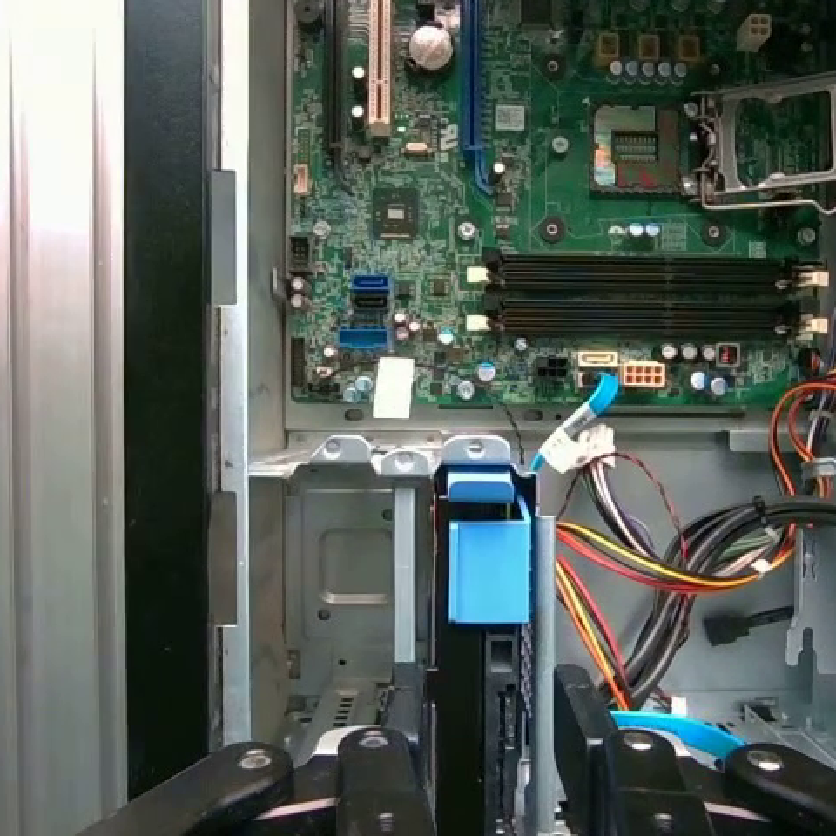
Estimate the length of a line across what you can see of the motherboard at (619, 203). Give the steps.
Real size ≈ 23.5 cm
Edges: (289, 203), (821, 203)
Apparent size = 821 - 289 = 532 px
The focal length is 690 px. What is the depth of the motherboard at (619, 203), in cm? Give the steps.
Distance from the camera = focal length × real size / apparent size = 690 × 23.5 / 532 = 30.5 cm
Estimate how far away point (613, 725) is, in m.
0.120
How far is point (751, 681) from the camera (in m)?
0.335
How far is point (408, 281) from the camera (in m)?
0.312
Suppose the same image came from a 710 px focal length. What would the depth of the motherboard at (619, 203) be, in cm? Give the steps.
Distance from the camera = focal length × real size / apparent size = 710 × 23.5 / 532 = 31.4 cm
